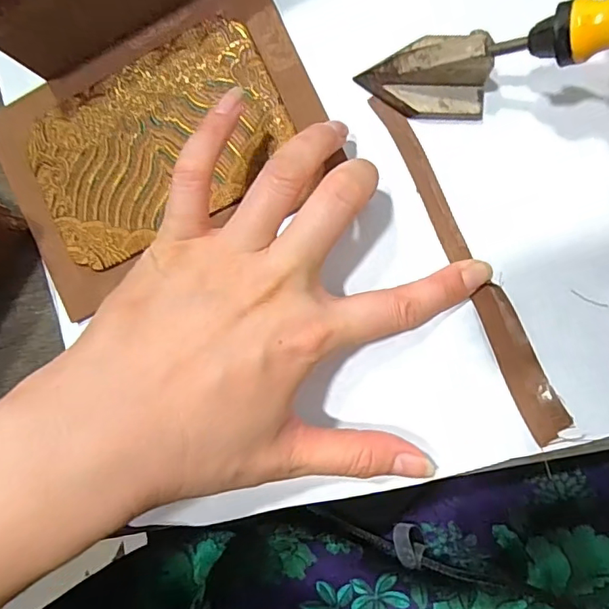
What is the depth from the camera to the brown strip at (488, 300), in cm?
23.0
